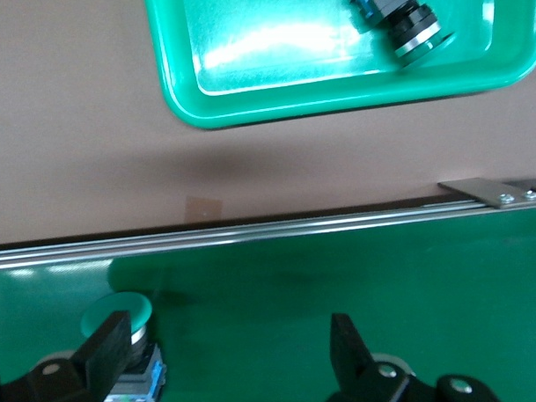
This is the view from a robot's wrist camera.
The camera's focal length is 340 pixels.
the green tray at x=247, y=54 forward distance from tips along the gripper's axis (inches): 4
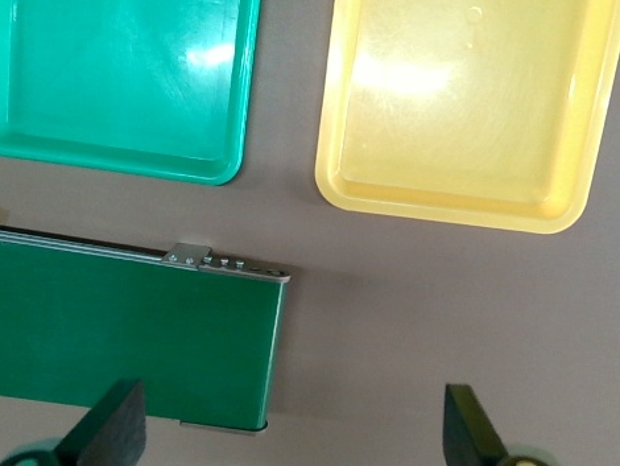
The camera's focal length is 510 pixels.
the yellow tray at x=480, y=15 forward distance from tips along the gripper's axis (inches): 14
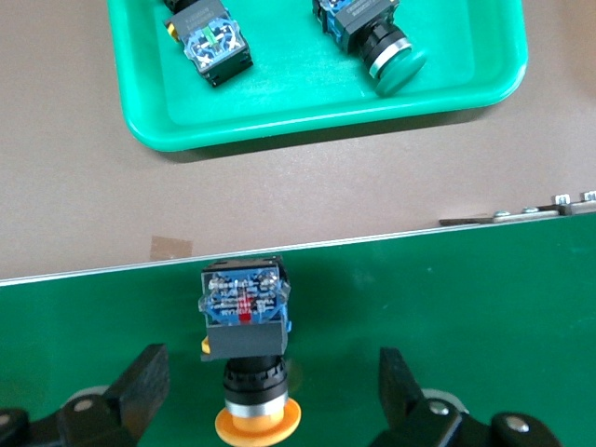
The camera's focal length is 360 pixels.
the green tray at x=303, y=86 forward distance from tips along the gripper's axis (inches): 4
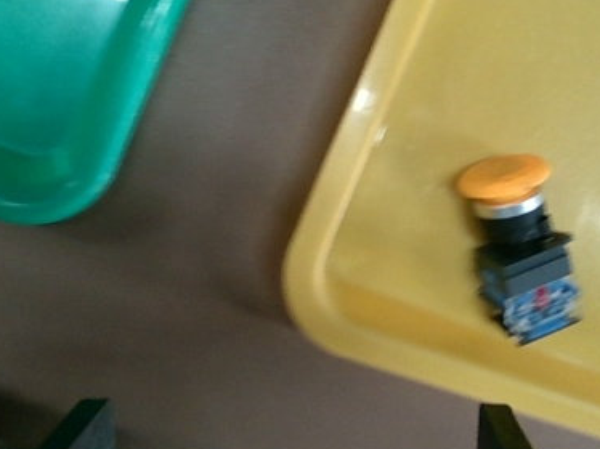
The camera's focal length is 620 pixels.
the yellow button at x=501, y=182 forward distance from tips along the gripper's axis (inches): 4
